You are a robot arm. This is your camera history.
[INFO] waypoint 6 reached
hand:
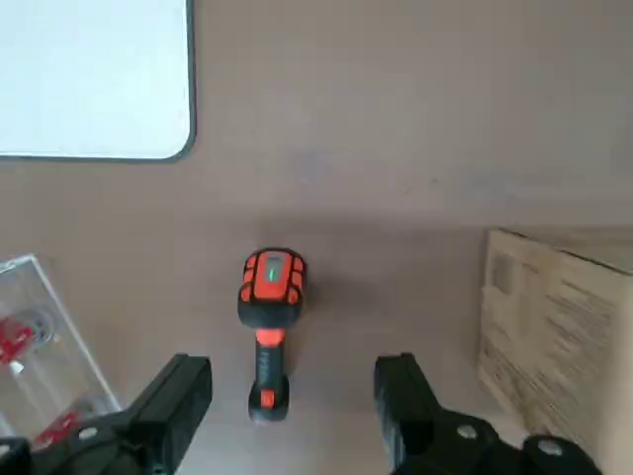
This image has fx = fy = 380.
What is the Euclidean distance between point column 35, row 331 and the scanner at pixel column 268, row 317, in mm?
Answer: 310mm
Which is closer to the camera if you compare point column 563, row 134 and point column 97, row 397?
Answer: point column 563, row 134
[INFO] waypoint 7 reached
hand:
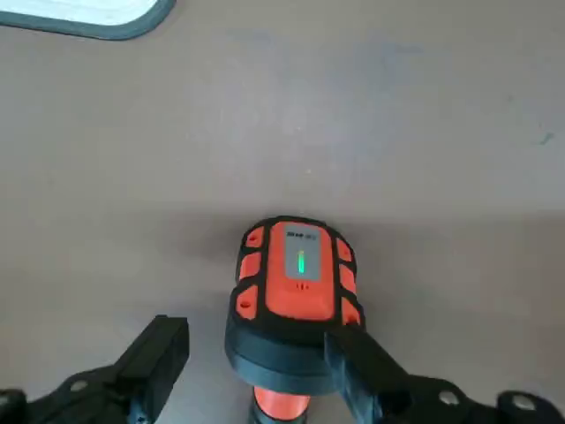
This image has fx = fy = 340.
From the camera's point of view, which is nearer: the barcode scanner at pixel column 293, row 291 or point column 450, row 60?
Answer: the barcode scanner at pixel column 293, row 291
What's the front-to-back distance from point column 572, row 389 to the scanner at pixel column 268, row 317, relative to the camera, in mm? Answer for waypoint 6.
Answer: 89mm
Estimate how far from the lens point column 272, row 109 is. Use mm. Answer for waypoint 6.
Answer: 448mm
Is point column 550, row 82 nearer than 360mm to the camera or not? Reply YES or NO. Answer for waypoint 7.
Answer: YES
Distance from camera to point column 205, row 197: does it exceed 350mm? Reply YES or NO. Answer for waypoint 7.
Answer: NO
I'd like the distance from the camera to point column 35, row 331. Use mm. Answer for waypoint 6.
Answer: 469mm
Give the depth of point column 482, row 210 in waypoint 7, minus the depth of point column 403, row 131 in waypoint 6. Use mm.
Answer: -215mm
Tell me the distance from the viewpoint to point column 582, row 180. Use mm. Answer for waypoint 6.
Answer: 460mm
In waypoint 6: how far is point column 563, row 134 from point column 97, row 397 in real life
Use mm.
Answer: 690mm
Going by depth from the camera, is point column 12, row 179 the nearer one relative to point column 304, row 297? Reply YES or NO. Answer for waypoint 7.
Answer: NO
